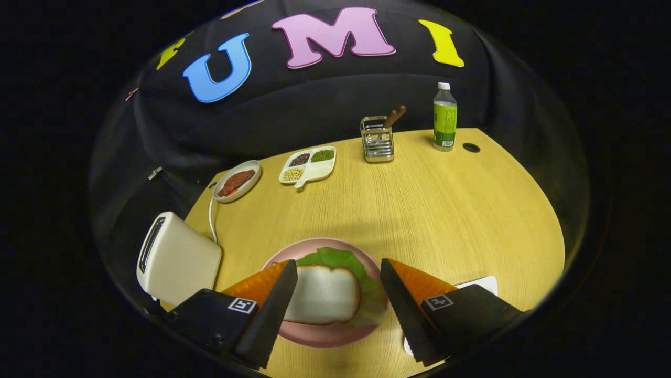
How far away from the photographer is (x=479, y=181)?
11.06 inches

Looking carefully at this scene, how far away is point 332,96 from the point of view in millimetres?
476

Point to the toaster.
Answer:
(176, 259)

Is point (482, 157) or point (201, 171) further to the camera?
point (201, 171)

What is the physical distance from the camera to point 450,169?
334mm

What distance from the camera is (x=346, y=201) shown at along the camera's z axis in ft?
1.13

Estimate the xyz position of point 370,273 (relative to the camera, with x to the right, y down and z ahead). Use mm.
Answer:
(40, 117, 203)

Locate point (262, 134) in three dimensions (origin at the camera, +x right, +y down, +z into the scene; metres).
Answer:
(-0.298, -0.273, 0.579)

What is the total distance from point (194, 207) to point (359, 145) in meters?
0.72

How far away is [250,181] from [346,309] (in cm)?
47.3

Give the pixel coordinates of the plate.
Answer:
(314, 335)

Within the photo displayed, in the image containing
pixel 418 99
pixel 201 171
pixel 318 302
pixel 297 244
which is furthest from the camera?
pixel 201 171

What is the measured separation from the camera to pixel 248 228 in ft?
1.19

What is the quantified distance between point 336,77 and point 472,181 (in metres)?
0.51

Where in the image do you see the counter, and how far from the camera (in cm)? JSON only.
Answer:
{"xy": [445, 210], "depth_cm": 26.1}

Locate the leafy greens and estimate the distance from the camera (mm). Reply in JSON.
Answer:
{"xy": [341, 258], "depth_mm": 232}

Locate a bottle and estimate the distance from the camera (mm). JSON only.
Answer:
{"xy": [445, 118], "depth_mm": 311}

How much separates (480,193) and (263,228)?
1.539ft

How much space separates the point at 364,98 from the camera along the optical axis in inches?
18.98

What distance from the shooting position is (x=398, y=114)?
0.28 meters

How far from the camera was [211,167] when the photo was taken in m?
0.68

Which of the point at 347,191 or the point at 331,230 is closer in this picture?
the point at 331,230
